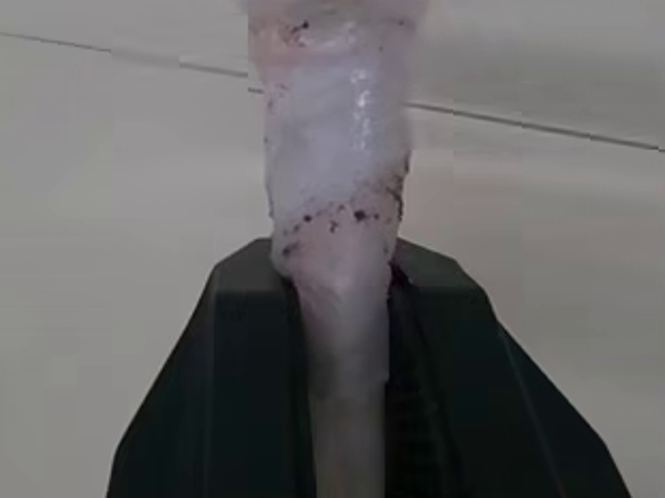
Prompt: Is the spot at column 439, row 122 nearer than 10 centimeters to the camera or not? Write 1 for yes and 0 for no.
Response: 0

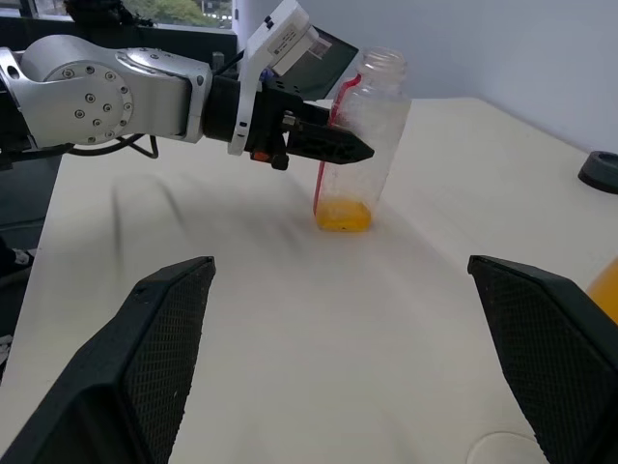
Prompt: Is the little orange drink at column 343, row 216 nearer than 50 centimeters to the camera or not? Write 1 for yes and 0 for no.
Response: 1

